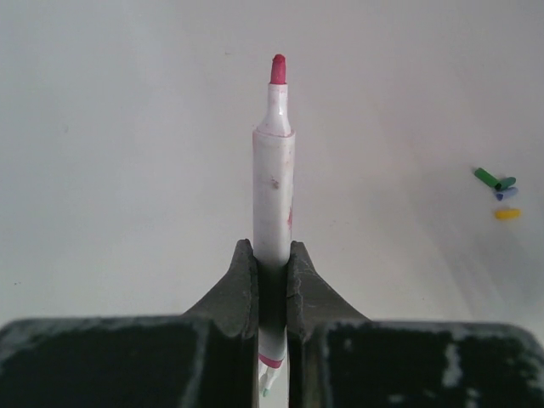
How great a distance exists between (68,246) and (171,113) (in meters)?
0.183

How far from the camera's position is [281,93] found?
9.7cm

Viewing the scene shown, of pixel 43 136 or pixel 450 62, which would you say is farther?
pixel 450 62

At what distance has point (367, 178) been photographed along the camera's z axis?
0.455 m

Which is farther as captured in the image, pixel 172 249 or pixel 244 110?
pixel 244 110

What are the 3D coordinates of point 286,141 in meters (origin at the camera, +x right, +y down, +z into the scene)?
(0.004, -0.017, 0.099)

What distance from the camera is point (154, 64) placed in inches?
17.80

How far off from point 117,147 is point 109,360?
0.407 m

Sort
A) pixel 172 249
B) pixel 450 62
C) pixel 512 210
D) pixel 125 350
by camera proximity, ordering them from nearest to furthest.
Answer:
pixel 125 350 → pixel 172 249 → pixel 512 210 → pixel 450 62

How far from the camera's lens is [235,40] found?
1.616 ft

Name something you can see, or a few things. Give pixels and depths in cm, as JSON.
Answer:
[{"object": "white pen", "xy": [273, 178], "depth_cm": 10.3}]

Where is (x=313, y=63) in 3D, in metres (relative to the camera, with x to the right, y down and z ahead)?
(0.057, -0.195, 0.506)

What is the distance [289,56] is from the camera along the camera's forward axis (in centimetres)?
50.1

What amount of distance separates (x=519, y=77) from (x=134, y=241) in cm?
63.7

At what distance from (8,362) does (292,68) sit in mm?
505

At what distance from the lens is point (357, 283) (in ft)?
1.316

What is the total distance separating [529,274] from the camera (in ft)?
1.477

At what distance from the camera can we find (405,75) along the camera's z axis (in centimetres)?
53.4
